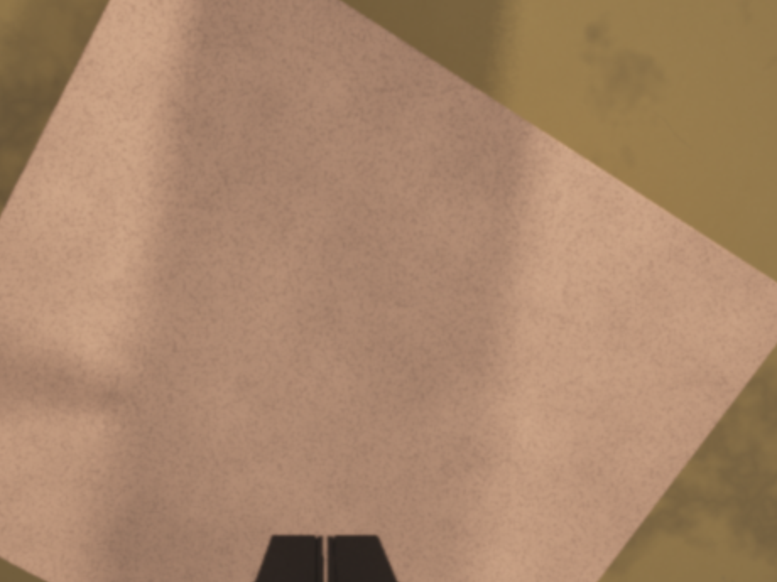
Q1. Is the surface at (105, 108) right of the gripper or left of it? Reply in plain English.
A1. left

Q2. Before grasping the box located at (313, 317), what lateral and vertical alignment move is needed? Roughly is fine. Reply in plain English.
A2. Move 0.00 m to the left and 0.04 m up to align with the box located at (313, 317).

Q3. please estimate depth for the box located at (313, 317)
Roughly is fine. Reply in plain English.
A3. Roughly 0.20 m.

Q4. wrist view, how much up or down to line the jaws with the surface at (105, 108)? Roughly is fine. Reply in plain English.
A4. It's 0.10 m up.

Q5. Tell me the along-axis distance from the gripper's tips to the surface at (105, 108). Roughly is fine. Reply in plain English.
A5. 0.07 m.

